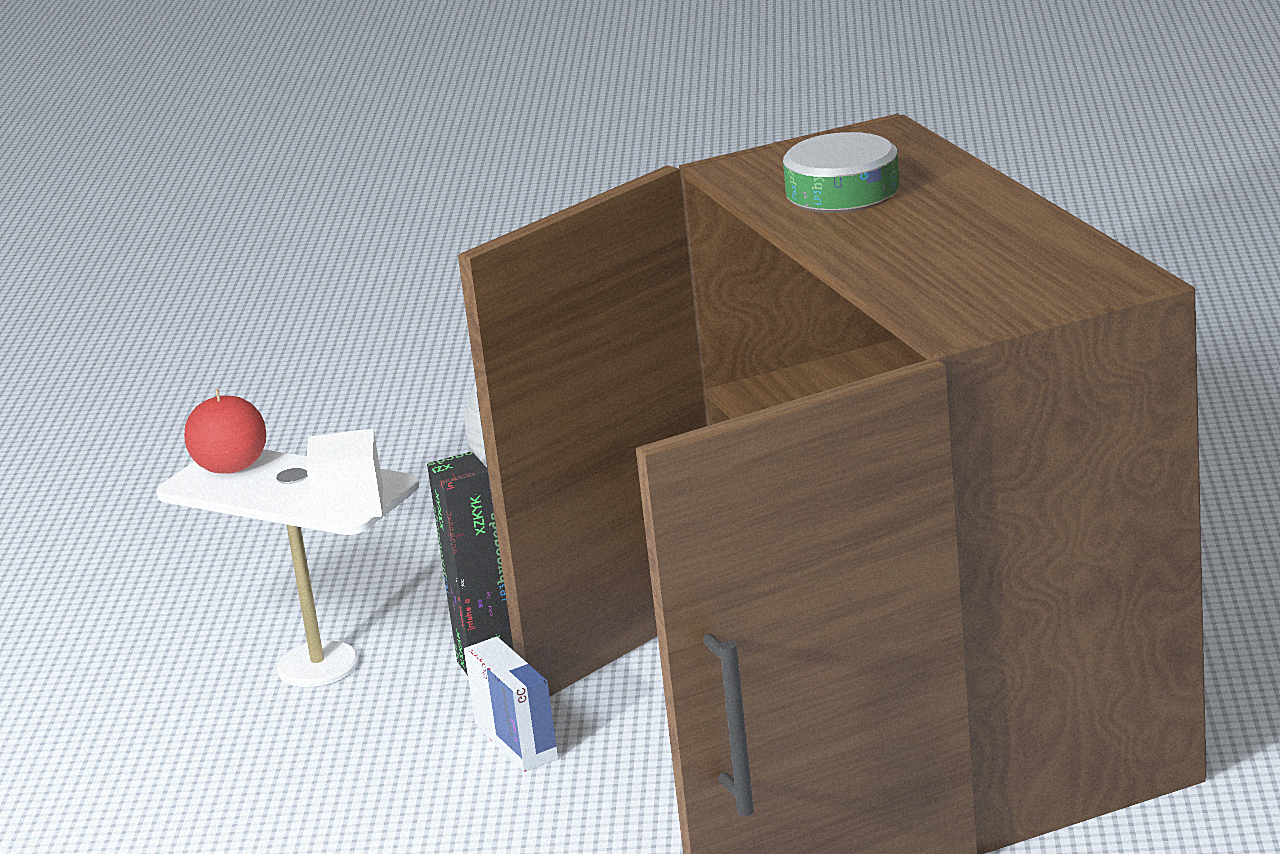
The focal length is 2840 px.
The coin at (291, 476) is how far from the camera?
The coin at (291, 476) sits about 7.5 ft away.

Distance from the coin at (291, 476) to point (721, 377)?
Approximately 1.2 ft.

Estimate the camera's range to the can at (841, 172).
It's about 6.8 ft away.

what is distance of point (473, 813) to the camera
It's roughly 7.0 ft from the lens.

How far is the cube at (344, 476) from where the picture was taken?
7.2 ft from the camera.

